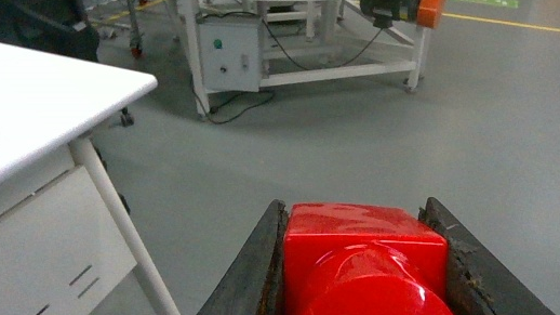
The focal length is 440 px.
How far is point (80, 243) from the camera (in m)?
0.81
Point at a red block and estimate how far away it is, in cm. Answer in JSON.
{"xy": [374, 297], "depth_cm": 6.4}
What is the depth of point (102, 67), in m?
0.78
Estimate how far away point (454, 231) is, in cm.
8.6
